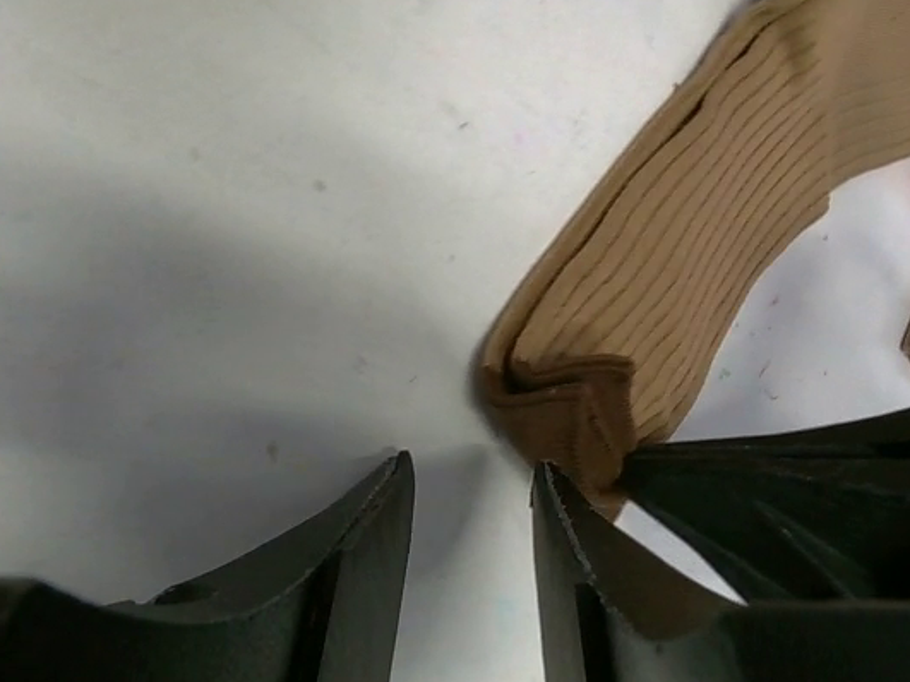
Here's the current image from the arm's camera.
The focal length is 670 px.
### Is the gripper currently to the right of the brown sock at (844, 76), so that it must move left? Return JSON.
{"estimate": false}

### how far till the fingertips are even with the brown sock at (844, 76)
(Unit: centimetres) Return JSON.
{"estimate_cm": 14.4}

